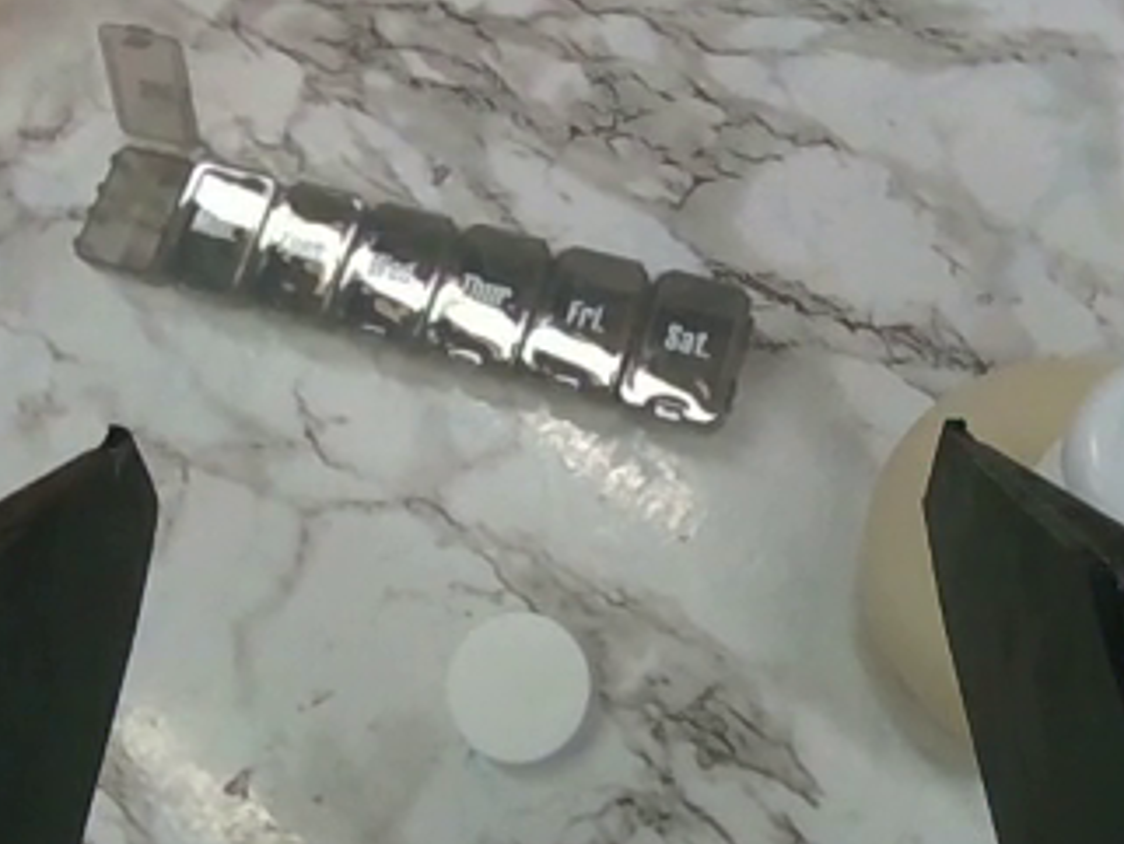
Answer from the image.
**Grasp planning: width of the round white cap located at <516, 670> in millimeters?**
39 millimetres.

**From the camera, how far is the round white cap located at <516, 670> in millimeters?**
361 millimetres.

